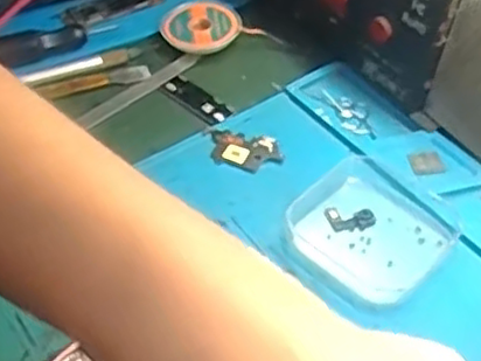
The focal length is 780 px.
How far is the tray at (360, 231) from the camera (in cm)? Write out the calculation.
Endpoints: (309, 188), (421, 284)
Physical size ≈ 6.7 cm
Size in the image = √((421 − 309)² + (284 − 188)²) = 148 px
Depth = focal length × physical size / size in the image = 780 × 6.7 / 148 = 35.3 cm
